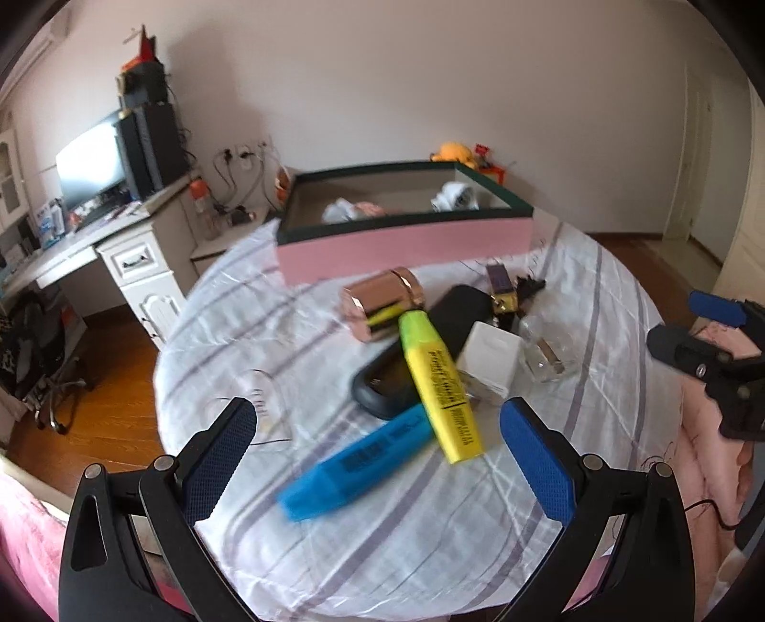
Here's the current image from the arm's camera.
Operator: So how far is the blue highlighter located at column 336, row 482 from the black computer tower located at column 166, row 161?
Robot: 1276mm or so.
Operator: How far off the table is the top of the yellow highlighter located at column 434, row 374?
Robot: Its top is 31mm up.
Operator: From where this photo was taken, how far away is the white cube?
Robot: That's 178mm.
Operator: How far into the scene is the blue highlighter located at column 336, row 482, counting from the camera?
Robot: It's about 132mm away.
